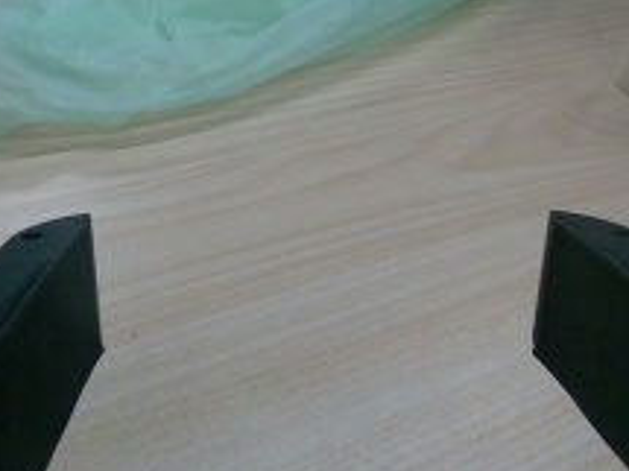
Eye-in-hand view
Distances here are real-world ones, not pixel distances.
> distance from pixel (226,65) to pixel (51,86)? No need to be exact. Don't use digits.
seven centimetres
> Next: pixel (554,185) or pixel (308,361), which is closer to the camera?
pixel (308,361)
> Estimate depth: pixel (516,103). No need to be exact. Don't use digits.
thirty centimetres
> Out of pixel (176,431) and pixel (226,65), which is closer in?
pixel (176,431)
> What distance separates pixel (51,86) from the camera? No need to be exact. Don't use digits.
twenty-three centimetres
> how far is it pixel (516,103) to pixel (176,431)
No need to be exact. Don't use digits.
twenty-two centimetres
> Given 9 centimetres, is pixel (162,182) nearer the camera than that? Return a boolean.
false
